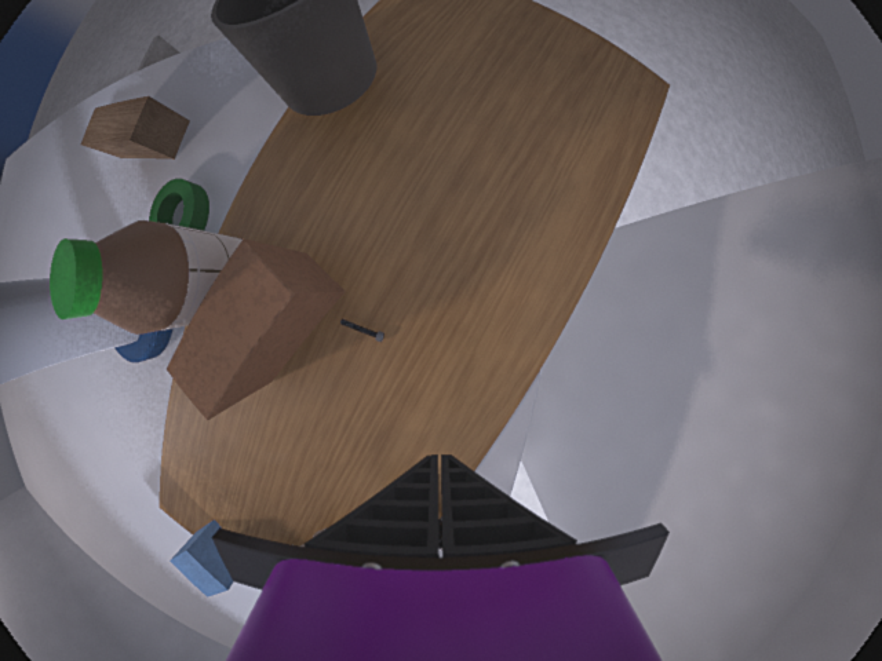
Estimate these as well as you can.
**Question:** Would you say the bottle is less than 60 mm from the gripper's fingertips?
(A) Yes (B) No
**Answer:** B

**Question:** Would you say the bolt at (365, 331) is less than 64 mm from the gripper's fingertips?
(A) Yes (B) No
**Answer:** B

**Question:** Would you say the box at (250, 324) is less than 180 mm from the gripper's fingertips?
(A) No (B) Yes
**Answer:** B

